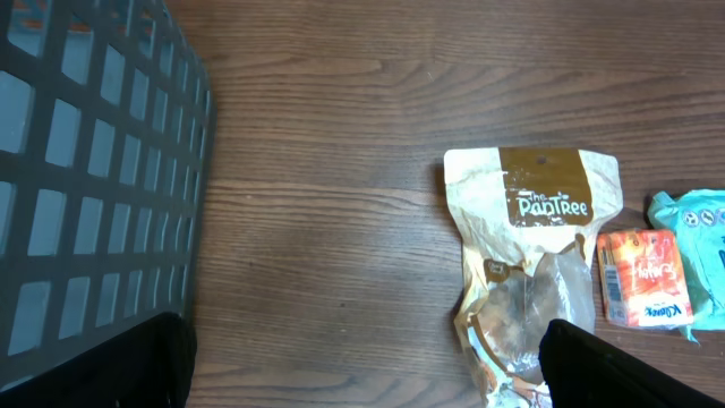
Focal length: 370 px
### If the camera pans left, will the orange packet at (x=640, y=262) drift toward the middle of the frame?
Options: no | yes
no

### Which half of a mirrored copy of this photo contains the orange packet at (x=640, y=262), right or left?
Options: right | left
left

